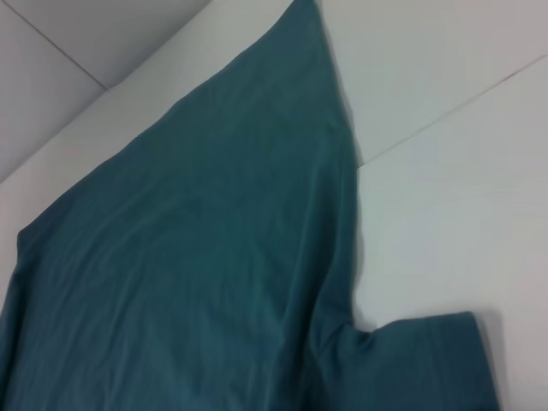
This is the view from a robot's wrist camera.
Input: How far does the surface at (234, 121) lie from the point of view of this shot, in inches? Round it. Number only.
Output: 21
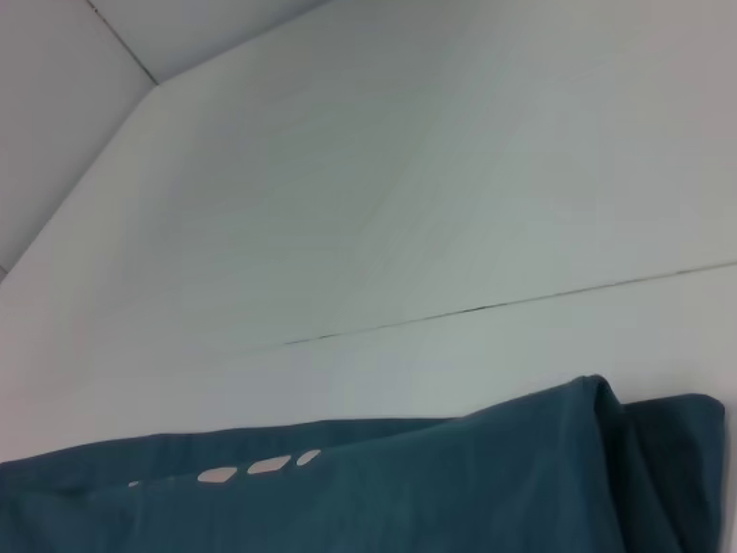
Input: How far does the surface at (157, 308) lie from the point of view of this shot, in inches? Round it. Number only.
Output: 28
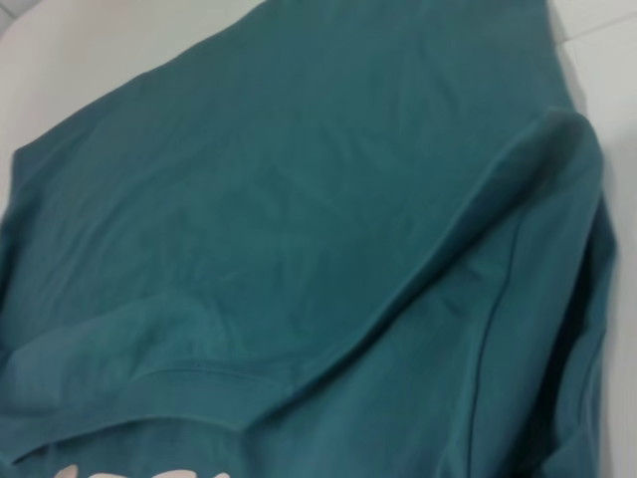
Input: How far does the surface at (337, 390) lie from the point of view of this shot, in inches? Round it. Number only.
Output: 10
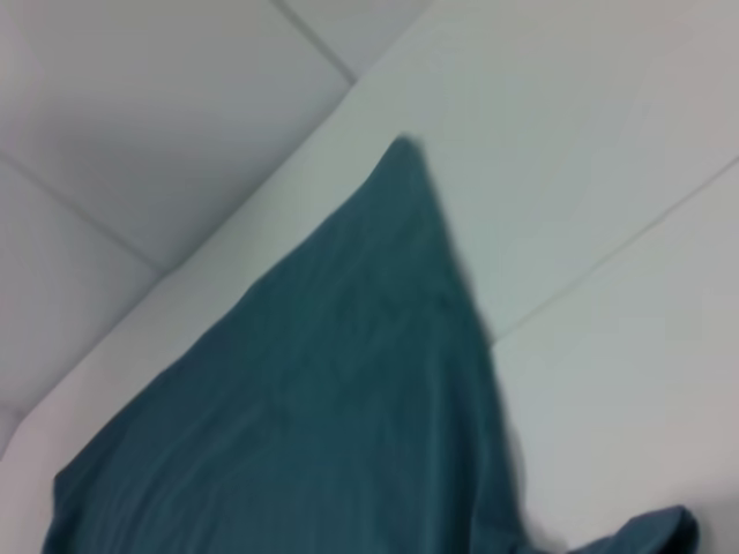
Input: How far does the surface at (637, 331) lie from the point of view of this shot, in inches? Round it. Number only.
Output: 12
